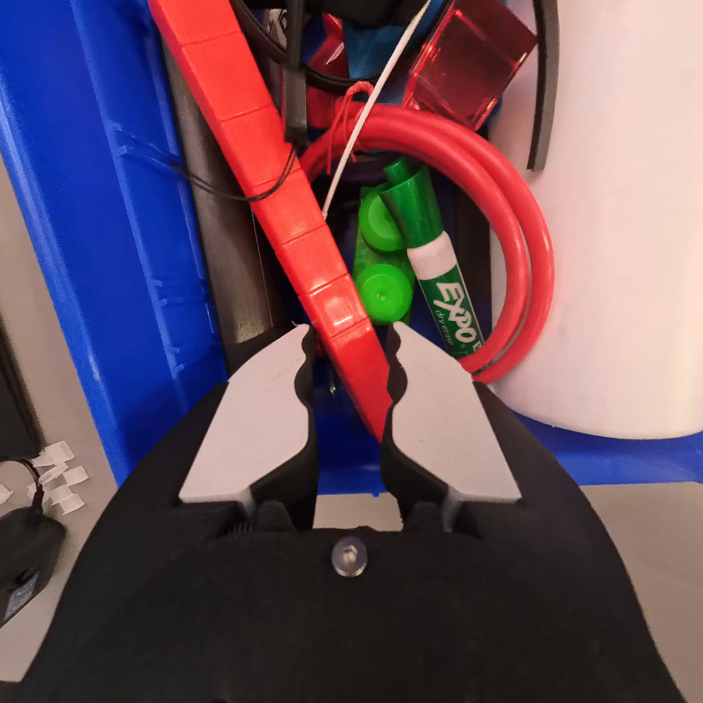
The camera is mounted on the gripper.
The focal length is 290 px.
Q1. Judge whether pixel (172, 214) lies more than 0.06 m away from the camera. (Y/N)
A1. Y.

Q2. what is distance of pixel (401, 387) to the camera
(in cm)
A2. About 9.5 cm from the camera.

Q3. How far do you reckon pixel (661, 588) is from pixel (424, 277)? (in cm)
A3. It's about 26.4 cm.

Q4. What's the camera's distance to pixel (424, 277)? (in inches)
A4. Close to 4.6 in.

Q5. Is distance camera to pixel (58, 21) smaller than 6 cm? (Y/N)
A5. N.

